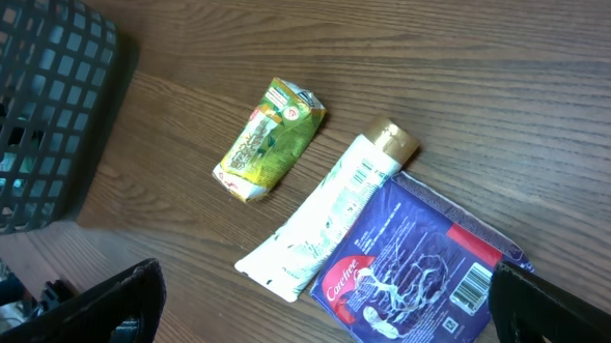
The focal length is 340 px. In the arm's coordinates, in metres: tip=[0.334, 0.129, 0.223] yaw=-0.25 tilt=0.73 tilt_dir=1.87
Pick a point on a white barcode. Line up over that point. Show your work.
White barcode: pixel (469, 294)
Going straight down, the gripper lands at: (424, 239)
Gap right in the image ≈ 0.028 m
Gap up in the image ≈ -0.037 m
Image right, in the arm's axes = (cos(yaw), sin(yaw)) = (cos(-0.25), sin(-0.25)) = (0.969, -0.247)
Image up, in the arm's axes = (-sin(yaw), cos(yaw)) = (0.247, 0.969)
Move = gap right × image right + gap up × image up = 0.028 × (0.969, -0.247) + (-0.037) × (0.247, 0.969) = (0.018, -0.043) m
Target = tip + move = (0.334, 0.129) + (0.018, -0.043) = (0.352, 0.086) m
Distance to move = √(0.018² + (-0.043)²) = 0.047 m
Lined up before moving (within 0.02 m)? 0.047 ≥ 0.02, so no
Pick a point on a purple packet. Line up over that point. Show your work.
Purple packet: pixel (400, 287)
Going straight down, the gripper lands at: (424, 239)
Gap right in the image ≈ -0.019 m
Gap up in the image ≈ -0.036 m
Image right, in the arm's axes = (cos(yaw), sin(yaw)) = (cos(-0.25), sin(-0.25)) = (0.969, -0.247)
Image up, in the arm's axes = (-sin(yaw), cos(yaw)) = (0.247, 0.969)
Move = gap right × image right + gap up × image up = -0.019 × (0.969, -0.247) + (-0.036) × (0.247, 0.969) = (-0.027, -0.030) m
Target = tip + move = (0.334, 0.129) + (-0.027, -0.030) = (0.307, 0.099) m
Distance to move = √((-0.027)² + (-0.030)²) = 0.040 m
Lined up before moving (within 0.02 m)? 0.040 ≥ 0.02, so no
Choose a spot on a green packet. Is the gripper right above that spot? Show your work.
Green packet: pixel (273, 140)
Going straight down, the gripper lands at: (424, 239)
Gap right in the image ≈ -0.155 m
Gap up in the image ≈ 0.095 m
Image right, in the arm's axes = (cos(yaw), sin(yaw)) = (cos(-0.25), sin(-0.25)) = (0.969, -0.247)
Image up, in the arm's axes = (-sin(yaw), cos(yaw)) = (0.247, 0.969)
Move = gap right × image right + gap up × image up = -0.155 × (0.969, -0.247) + 0.095 × (0.247, 0.969) = (-0.127, 0.130) m
Target = tip + move = (0.334, 0.129) + (-0.127, 0.130) = (0.207, 0.259) m
Distance to move = √((-0.127)² + 0.130²) = 0.182 m
Lined up (within 0.02 m)? 0.182 ≥ 0.02, so no
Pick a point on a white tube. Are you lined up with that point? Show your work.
White tube: pixel (282, 264)
Going straight down, the gripper lands at: (424, 239)
Gap right in the image ≈ -0.135 m
Gap up in the image ≈ -0.029 m
Image right, in the arm's axes = (cos(yaw), sin(yaw)) = (cos(-0.25), sin(-0.25)) = (0.969, -0.247)
Image up, in the arm's axes = (-sin(yaw), cos(yaw)) = (0.247, 0.969)
Move = gap right × image right + gap up × image up = -0.135 × (0.969, -0.247) + (-0.029) × (0.247, 0.969) = (-0.138, 0.005) m
Target = tip + move = (0.334, 0.129) + (-0.138, 0.005) = (0.196, 0.134) m
Distance to move = √((-0.138)² + 0.005²) = 0.138 m
Lined up (within 0.02 m)? 0.138 ≥ 0.02, so no
